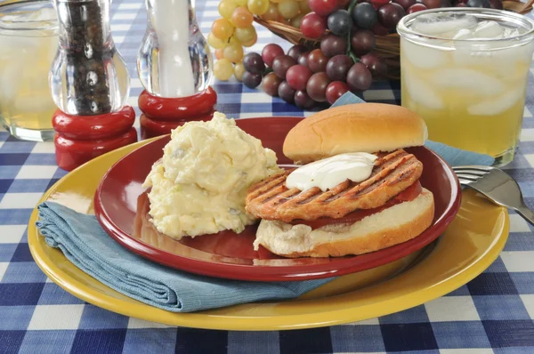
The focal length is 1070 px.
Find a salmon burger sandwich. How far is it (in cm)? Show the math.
Location: (345, 185)
Edge pixels: (254, 242), (425, 135)
Apparent size = √((425 − 254)² + (242 − 135)²) = 202 px
Physical size ≈ 12.2 cm
Depth = focal length × physical size / apparent size = 1070 × 12.2 / 202 = 64.6 cm
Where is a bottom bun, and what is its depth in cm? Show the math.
Location: (350, 235)
Edge pixels: (255, 247), (432, 217)
Apparent size = √((432 − 255)² + (247 − 217)²) = 180 px
Physical size ≈ 10.5 cm
Depth = focal length × physical size / apparent size = 1070 × 10.5 / 180 = 62.4 cm
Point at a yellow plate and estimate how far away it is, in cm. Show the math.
Location: (316, 304)
Edge pixels: (35, 258), (480, 272)
Apparent size = √((480 − 35)² + (272 − 258)²) = 445 px
Physical size ≈ 25.9 cm
Depth = focal length × physical size / apparent size = 1070 × 25.9 / 445 = 62.3 cm
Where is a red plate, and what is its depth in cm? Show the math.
Location: (238, 247)
Edge pixels: (97, 215), (449, 221)
Apparent size = √((449 − 97)² + (221 − 215)²) = 352 px
Physical size ≈ 22.1 cm
Depth = focal length × physical size / apparent size = 1070 × 22.1 / 352 = 67.2 cm
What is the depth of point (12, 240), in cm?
72.1
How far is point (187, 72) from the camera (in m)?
0.86
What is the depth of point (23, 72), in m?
0.86
